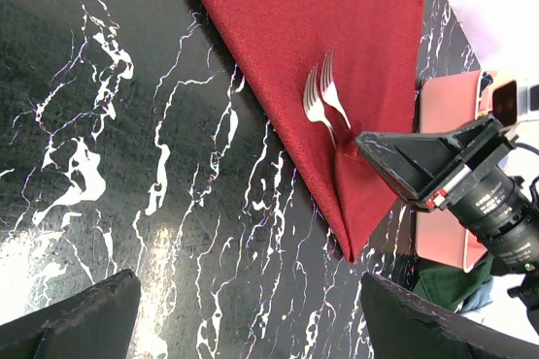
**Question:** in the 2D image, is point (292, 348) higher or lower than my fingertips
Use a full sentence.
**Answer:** Point (292, 348) is lower in the 2D image.

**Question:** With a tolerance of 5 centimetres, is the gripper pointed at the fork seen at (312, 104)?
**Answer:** No.

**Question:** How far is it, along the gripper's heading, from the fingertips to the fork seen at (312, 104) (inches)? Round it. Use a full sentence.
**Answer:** Only counting the approach direction, the fork seen at (312, 104) is forward of the fingertip plane by 10 inches.

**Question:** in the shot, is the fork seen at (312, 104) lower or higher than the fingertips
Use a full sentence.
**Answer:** The fork seen at (312, 104) is higher in the shot.

